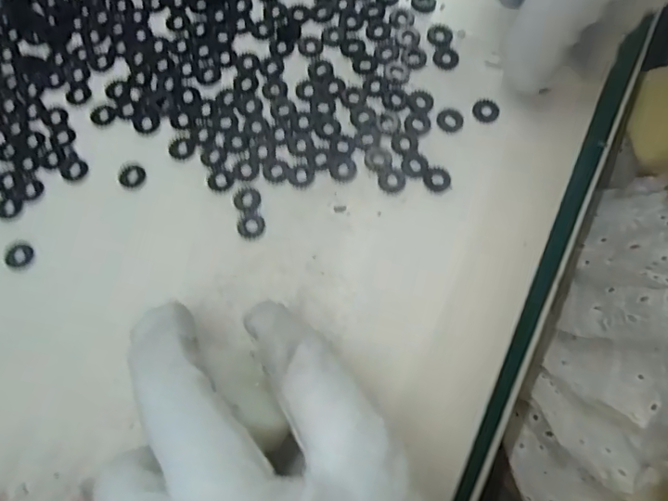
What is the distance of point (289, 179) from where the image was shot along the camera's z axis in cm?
20.8

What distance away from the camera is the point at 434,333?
190 millimetres

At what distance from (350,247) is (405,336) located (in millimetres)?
39

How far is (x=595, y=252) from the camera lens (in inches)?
11.14

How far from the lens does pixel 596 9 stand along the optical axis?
16.4 centimetres

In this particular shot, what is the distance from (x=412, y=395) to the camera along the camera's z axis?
18.0cm

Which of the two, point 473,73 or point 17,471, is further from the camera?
point 473,73

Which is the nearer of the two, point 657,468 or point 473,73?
point 473,73

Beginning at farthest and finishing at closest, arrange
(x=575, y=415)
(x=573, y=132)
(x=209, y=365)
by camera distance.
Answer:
1. (x=575, y=415)
2. (x=573, y=132)
3. (x=209, y=365)

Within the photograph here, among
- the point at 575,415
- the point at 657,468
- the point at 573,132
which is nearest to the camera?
the point at 573,132

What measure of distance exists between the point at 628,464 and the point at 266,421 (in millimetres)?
226

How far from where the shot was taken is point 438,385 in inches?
7.20

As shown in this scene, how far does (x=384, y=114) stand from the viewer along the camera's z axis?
8.39 inches

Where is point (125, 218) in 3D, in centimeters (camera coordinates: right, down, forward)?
(-8.1, -1.3, 20.7)

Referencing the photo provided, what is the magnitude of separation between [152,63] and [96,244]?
0.268ft

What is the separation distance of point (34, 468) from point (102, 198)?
0.328 ft

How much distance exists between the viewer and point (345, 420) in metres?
0.147

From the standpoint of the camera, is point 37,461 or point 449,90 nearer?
point 37,461

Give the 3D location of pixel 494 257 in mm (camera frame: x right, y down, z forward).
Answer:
(60, 3, 197)

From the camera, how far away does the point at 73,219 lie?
207 millimetres

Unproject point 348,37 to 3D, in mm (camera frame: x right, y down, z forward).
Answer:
(6, -91, 226)

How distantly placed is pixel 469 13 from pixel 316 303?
14.1cm

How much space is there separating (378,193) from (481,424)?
9.1 cm
